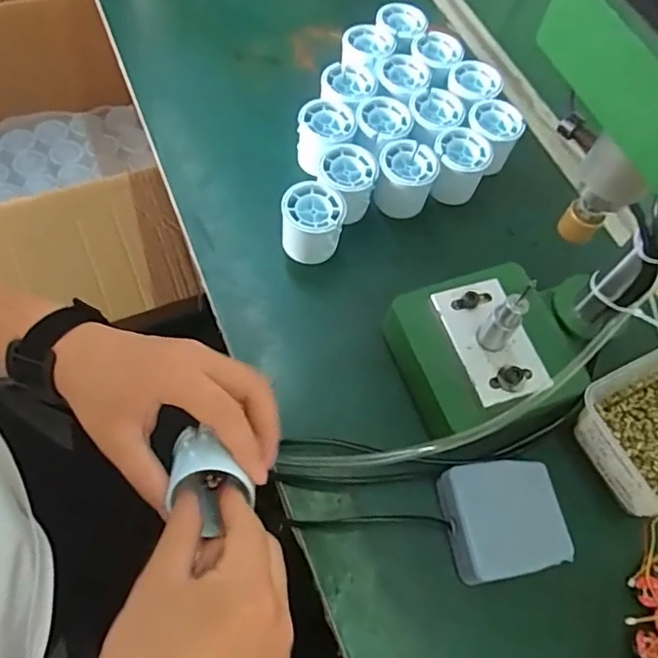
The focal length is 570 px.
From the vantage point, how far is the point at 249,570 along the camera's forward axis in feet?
0.94

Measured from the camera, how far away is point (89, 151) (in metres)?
0.97

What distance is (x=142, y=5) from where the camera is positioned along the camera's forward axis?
67.6cm

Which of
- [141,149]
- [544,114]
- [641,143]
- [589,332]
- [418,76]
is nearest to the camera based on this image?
[641,143]

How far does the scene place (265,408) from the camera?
14.31 inches

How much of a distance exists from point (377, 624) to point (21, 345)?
1.008 ft

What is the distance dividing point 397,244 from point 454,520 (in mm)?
259

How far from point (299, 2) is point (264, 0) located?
42mm

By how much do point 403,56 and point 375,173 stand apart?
0.16 meters

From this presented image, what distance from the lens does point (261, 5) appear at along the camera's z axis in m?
0.69

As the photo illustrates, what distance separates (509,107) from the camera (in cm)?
57.0

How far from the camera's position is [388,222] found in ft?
1.83

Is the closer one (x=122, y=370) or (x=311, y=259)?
(x=122, y=370)

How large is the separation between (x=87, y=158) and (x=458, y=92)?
66.2 centimetres

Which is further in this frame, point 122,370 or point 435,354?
point 435,354

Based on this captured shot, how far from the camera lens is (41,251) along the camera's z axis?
0.72 m

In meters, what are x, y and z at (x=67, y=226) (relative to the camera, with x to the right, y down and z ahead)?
(-0.332, -0.130, 0.729)

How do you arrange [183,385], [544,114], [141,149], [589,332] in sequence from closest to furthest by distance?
[183,385] < [589,332] < [544,114] < [141,149]

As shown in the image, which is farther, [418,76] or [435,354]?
[418,76]

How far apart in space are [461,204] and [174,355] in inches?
13.70

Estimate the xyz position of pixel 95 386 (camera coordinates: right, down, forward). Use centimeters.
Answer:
(-14.9, 3.7, 36.6)

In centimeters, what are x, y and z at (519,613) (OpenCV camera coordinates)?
(13.8, 20.6, 41.6)

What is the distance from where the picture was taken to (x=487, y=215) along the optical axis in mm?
589
